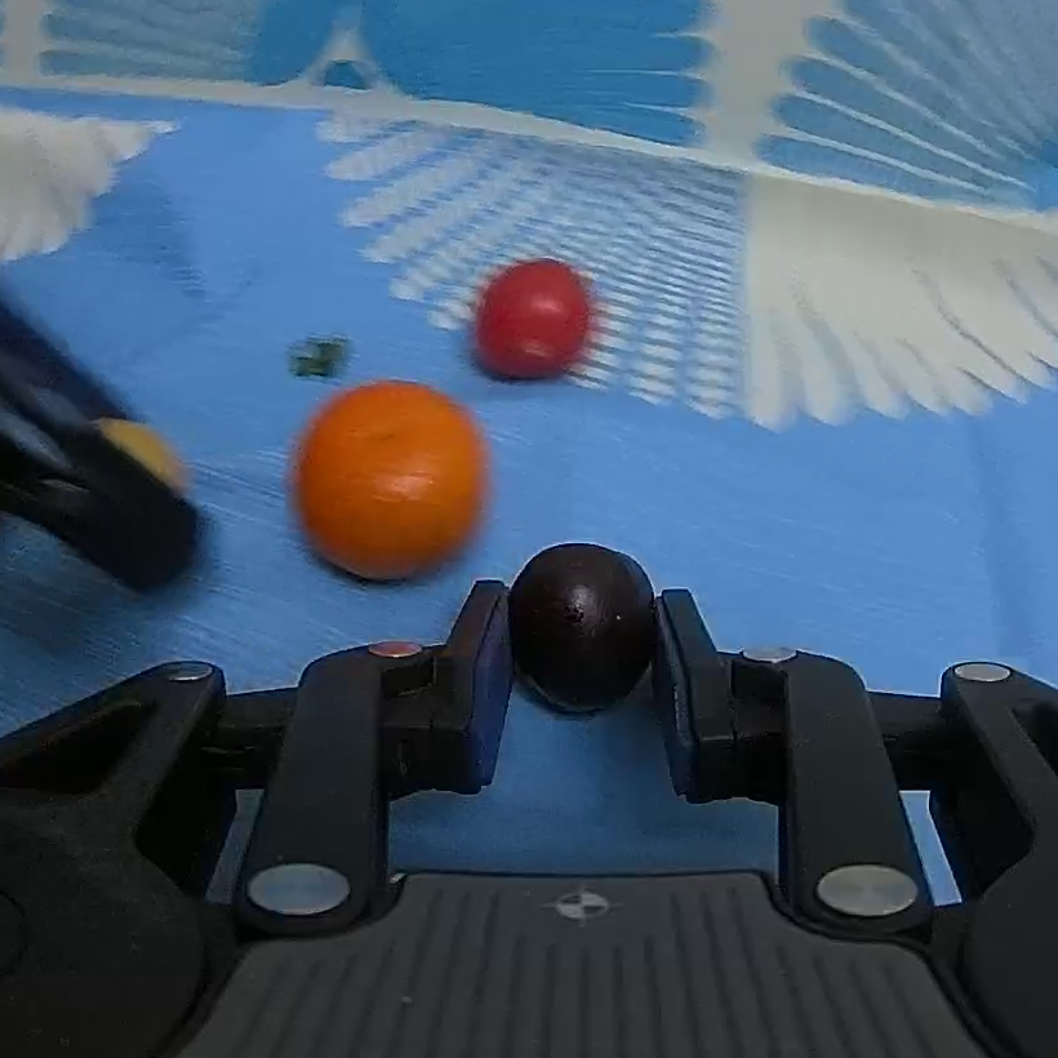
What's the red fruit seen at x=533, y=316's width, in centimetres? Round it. about 3 centimetres
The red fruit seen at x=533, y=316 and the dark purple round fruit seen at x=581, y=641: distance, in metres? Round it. about 0.11 metres
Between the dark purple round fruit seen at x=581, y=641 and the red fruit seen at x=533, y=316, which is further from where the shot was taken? the red fruit
